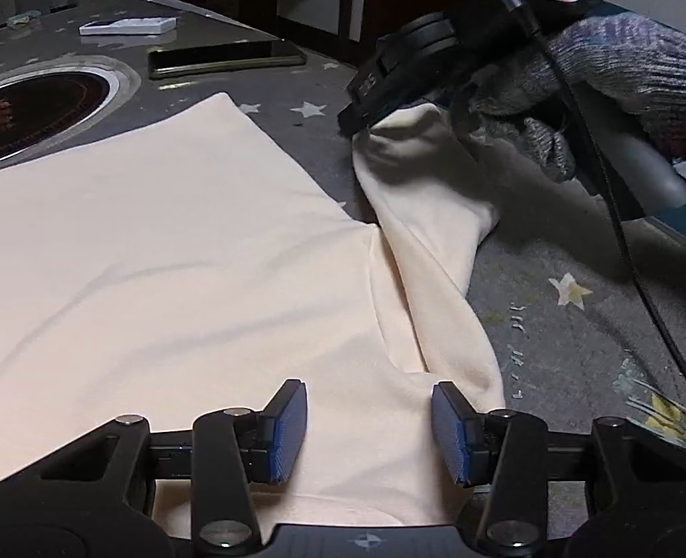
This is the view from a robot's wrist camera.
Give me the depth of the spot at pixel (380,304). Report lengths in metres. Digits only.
0.205
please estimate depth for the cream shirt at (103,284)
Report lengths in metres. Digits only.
0.206
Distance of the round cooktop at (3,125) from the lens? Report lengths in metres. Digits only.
0.367
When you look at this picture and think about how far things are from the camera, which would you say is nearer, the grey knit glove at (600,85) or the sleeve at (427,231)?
grey knit glove
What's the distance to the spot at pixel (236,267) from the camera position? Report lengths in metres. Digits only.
0.221
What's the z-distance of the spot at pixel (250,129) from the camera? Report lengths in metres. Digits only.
0.318
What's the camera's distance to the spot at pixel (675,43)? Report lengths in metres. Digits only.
0.156
